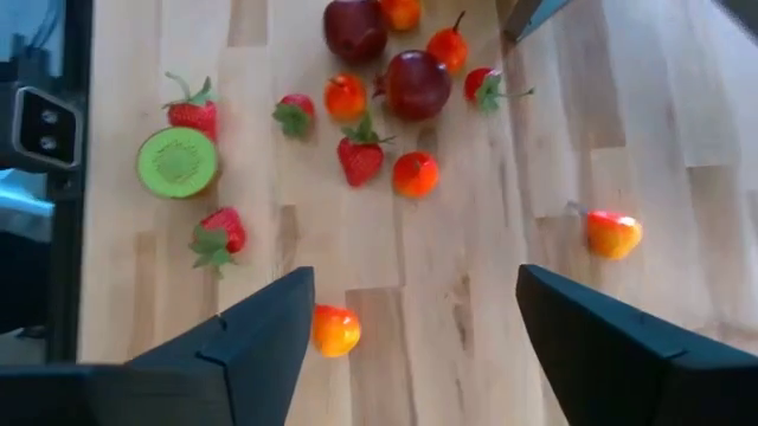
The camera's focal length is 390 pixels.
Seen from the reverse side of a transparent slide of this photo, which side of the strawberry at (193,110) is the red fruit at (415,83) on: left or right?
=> left
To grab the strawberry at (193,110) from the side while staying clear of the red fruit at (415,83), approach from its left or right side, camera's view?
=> left
